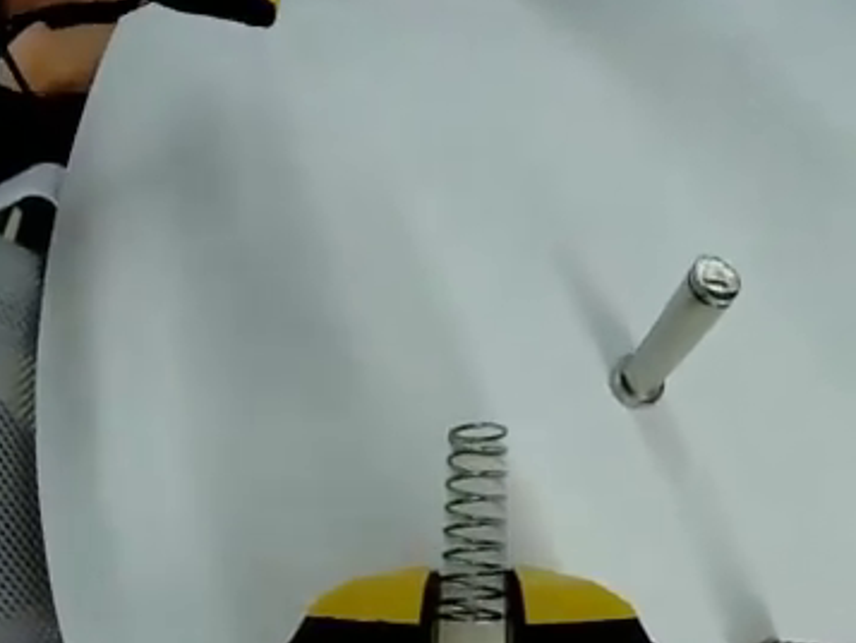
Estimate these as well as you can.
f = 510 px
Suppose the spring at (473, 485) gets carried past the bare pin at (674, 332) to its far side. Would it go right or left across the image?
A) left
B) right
B
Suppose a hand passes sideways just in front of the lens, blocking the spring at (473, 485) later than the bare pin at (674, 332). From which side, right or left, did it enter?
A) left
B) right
B
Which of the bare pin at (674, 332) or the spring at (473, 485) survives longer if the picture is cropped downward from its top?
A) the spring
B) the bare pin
A
